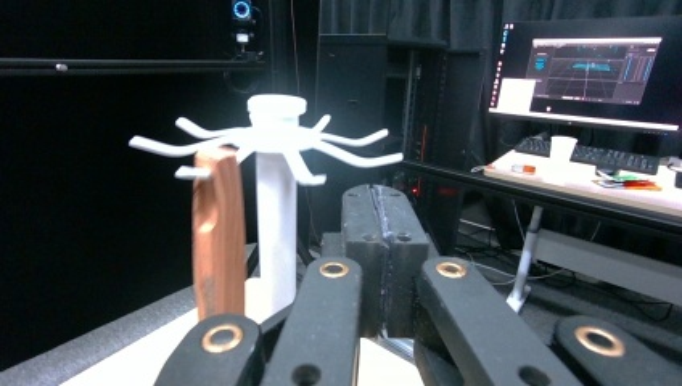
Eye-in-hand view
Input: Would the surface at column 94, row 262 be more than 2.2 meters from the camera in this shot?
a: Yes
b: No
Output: b
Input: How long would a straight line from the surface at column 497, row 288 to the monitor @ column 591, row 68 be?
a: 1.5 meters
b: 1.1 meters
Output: b
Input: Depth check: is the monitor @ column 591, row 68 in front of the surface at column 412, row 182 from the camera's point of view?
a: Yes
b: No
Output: a
